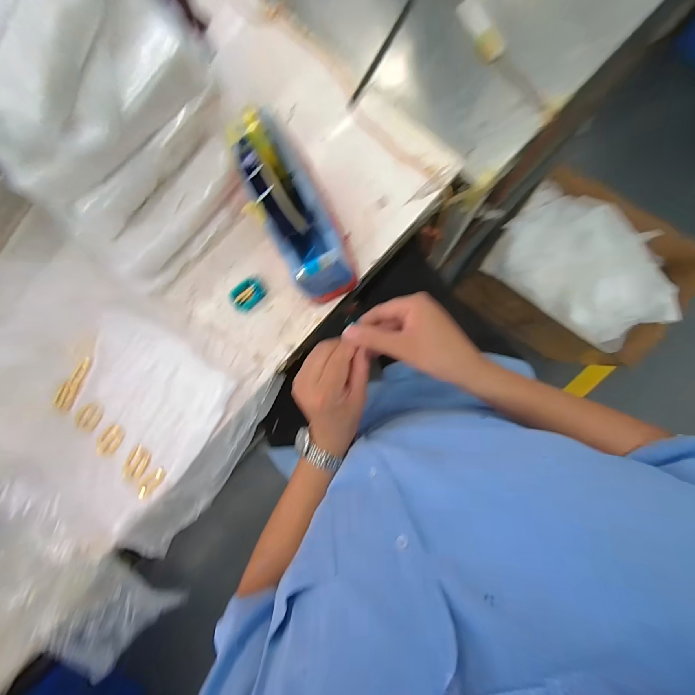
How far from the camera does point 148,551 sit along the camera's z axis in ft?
1.449

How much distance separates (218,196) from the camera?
1.230 feet

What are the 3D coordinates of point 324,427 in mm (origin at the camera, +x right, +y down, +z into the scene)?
(-27, 94, 351)

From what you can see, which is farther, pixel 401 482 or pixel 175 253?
pixel 175 253

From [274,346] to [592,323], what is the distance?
2.453ft

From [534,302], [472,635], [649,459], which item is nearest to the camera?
[472,635]

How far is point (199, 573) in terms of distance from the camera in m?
1.529

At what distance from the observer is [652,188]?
1.038 m

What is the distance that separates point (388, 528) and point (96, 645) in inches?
22.90

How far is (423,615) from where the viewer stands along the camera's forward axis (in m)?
0.181

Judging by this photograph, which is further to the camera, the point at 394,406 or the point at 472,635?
the point at 394,406

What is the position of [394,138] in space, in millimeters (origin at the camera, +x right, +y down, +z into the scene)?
(60, -262, 375)

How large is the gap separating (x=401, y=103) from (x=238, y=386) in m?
0.418

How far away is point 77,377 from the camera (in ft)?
1.517

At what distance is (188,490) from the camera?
46.4 cm

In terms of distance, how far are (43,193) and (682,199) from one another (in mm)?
1630

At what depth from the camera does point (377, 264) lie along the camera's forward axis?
1.292 feet

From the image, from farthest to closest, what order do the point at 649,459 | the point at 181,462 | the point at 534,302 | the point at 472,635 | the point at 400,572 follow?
the point at 534,302 → the point at 181,462 → the point at 649,459 → the point at 400,572 → the point at 472,635

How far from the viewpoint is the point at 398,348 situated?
0.317 metres

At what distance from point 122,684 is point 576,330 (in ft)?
6.815

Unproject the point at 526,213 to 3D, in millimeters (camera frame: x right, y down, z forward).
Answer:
(424, -318, 705)

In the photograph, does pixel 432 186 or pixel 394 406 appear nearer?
pixel 432 186

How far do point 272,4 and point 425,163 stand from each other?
29.4cm
